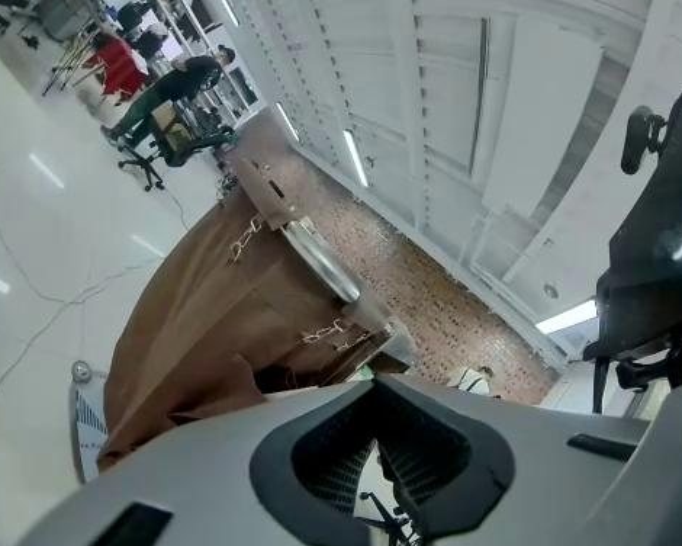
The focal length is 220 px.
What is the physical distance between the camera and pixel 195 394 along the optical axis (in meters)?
0.28

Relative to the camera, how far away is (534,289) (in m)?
2.06

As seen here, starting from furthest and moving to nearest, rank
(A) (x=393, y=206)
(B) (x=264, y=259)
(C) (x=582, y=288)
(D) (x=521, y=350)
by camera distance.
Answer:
(A) (x=393, y=206) > (D) (x=521, y=350) > (C) (x=582, y=288) > (B) (x=264, y=259)

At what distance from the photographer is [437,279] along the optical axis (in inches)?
121.14

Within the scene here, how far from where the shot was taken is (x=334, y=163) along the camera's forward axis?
4.34 meters

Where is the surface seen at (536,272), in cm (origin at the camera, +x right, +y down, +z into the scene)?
(218.7, 1.4, 188.9)

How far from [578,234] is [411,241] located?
234.2 cm

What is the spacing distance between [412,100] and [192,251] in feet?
7.81

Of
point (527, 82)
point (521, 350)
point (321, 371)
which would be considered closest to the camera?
point (321, 371)

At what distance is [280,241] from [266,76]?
200.19 inches

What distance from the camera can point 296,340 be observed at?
0.30m

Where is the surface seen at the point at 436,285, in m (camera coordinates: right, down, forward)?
(1.409, 0.195, 3.057)

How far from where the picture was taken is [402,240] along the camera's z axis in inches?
133.57

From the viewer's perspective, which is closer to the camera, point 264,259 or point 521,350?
point 264,259

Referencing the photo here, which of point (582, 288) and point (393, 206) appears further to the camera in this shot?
point (393, 206)

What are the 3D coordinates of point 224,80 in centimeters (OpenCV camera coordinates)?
(-233.9, -350.6, 311.8)

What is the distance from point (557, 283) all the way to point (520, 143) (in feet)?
5.54

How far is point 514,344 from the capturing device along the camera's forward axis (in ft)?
8.18

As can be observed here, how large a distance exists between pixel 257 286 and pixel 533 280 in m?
2.94

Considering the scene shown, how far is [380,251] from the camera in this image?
3421mm

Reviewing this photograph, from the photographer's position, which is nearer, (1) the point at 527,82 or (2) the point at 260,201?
(2) the point at 260,201

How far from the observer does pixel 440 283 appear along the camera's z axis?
119.88 inches

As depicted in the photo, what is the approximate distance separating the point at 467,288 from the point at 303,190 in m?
3.45
